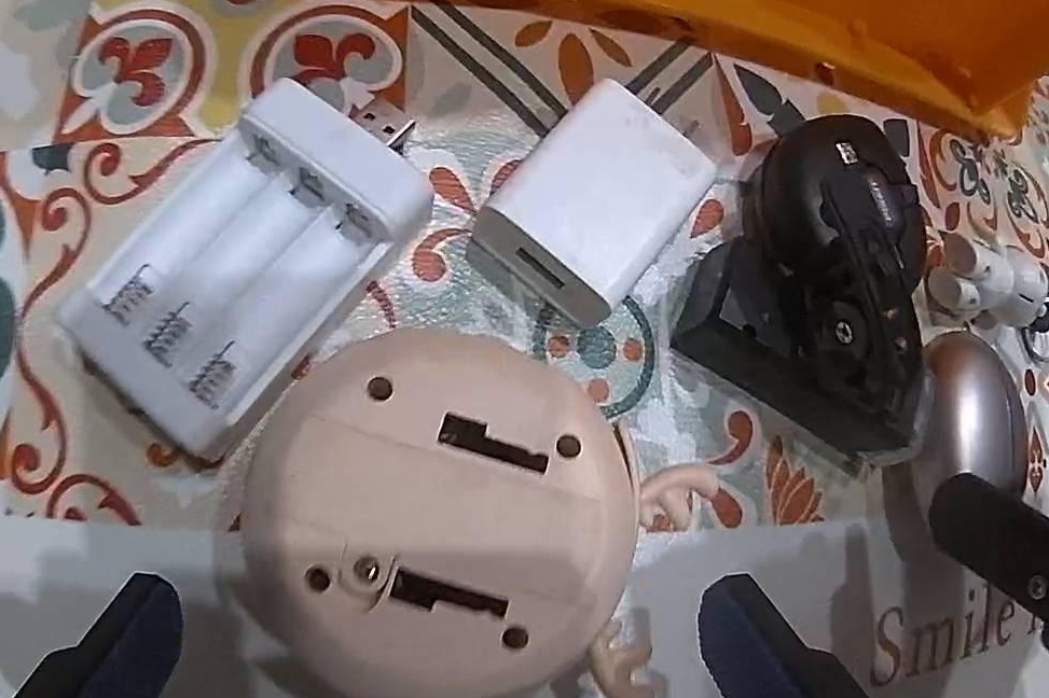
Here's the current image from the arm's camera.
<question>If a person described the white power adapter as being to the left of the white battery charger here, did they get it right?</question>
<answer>no</answer>
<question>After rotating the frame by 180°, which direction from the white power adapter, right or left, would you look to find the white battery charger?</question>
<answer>right</answer>
